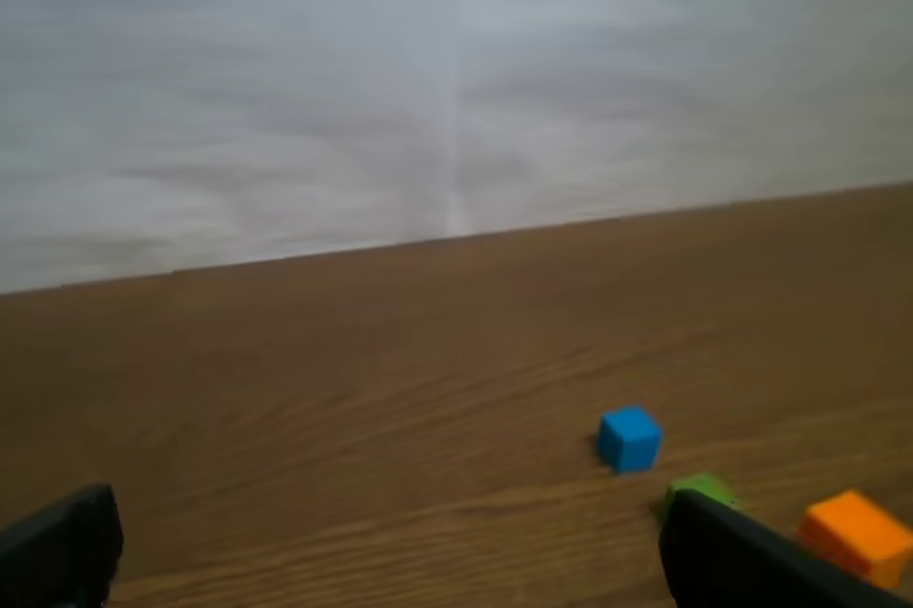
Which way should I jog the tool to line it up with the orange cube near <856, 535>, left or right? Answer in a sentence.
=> For alignment with the orange cube near <856, 535>, the direction of travel is right.
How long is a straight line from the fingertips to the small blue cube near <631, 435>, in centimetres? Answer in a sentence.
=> From the fingertips, the distance to the small blue cube near <631, 435> comes to 28.2 cm.
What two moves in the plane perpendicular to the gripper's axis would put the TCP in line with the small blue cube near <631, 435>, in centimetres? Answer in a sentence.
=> Aligning the claw with the small blue cube near <631, 435> in the tool frame takes 13.4 cm right and 13.9 cm down.
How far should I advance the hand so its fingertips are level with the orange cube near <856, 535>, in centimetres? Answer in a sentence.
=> The approach depth from the fingertips to the orange cube near <856, 535> is about 12.1 cm.
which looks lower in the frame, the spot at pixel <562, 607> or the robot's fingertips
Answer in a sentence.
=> The spot at pixel <562, 607> is lower in the frame.
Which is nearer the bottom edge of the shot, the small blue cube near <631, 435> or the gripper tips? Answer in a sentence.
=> The gripper tips are nearer the bottom of the shot than the small blue cube near <631, 435>.
